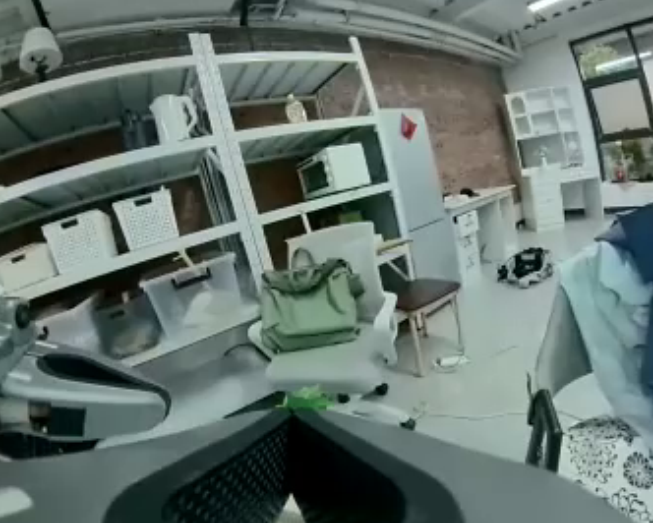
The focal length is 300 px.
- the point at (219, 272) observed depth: 1233 mm
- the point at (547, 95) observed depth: 3156 mm
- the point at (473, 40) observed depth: 2820 mm
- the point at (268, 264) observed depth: 1418 mm
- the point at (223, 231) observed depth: 1298 mm
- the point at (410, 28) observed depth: 2418 mm
